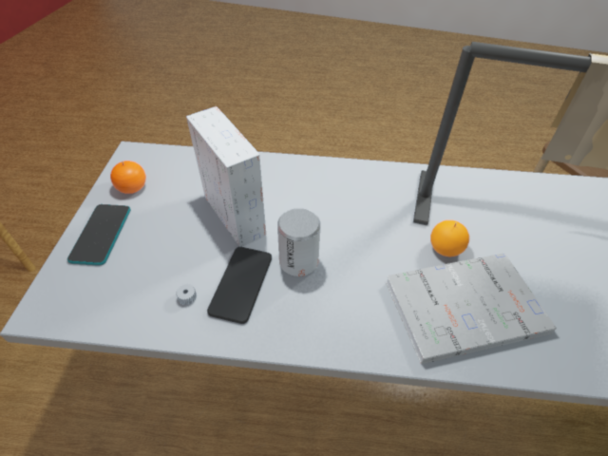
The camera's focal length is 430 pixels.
The can at (x=298, y=241) is at a depth of 70.0 centimeters.
The phone at (x=239, y=285) has a depth from the camera of 75.5 centimeters.
Along the optical axis, pixel (x=343, y=93) is offset behind the box at (x=229, y=174) by 170.7 centimeters.
The gear at (x=186, y=294) sits 73.0 centimeters from the camera.
